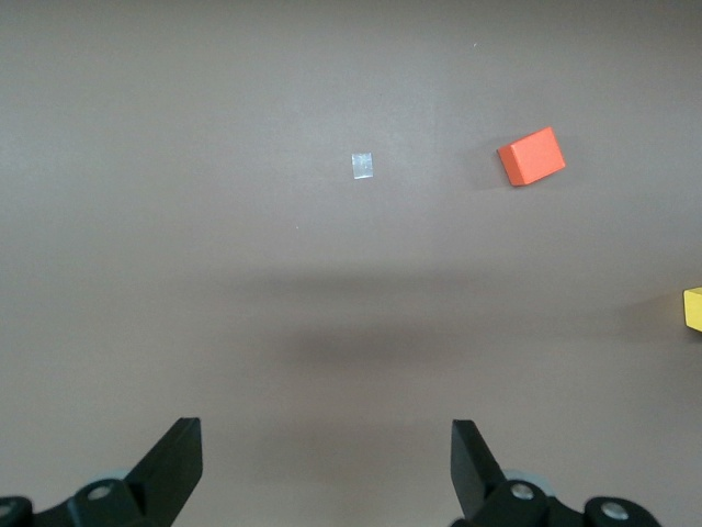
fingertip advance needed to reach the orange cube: 328 millimetres.
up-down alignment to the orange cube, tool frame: Up by 158 millimetres.
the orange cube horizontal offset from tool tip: Right by 210 millimetres.
